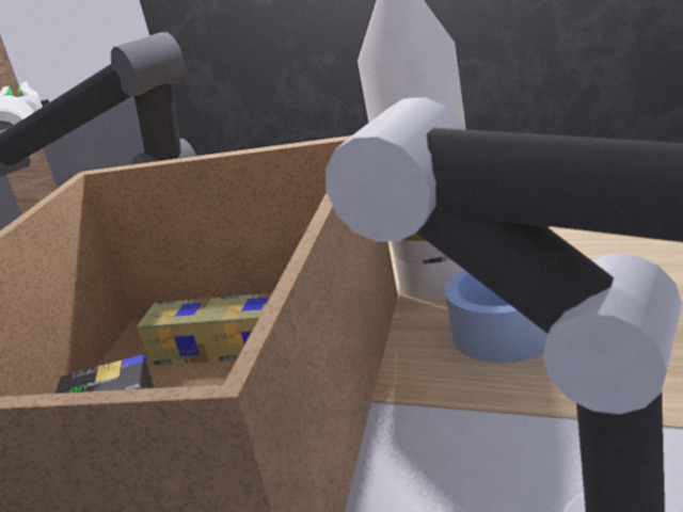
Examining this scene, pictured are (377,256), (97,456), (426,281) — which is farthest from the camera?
(426,281)

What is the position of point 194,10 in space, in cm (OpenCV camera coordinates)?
(-22.8, -38.2, 122.2)

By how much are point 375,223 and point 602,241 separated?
19.67 inches

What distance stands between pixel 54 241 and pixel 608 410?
53.7cm

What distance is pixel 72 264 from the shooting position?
750 mm

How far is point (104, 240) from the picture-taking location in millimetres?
808

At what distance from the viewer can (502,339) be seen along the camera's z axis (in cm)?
64.0

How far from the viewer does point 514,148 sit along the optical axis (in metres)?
0.35

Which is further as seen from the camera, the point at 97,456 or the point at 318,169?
the point at 318,169

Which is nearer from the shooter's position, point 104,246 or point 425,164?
point 425,164

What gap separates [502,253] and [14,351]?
462mm

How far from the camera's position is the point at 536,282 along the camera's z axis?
0.36 m

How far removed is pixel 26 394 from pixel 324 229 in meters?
0.31

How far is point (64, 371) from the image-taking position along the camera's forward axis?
72.3cm

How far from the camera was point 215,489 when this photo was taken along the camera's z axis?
40.1 centimetres

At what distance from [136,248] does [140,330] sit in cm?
11.2

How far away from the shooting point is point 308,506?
18.05 inches

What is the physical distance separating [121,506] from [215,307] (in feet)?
1.08

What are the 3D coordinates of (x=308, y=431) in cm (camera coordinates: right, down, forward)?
(-2.0, 10.5, 47.1)

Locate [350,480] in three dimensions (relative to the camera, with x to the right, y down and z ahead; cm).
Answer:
(0.6, 15.8, 55.2)

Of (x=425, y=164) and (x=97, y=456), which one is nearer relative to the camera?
(x=425, y=164)

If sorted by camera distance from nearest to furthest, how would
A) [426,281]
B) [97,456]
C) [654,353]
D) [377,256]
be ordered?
[654,353] < [97,456] < [377,256] < [426,281]

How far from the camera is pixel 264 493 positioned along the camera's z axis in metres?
0.40
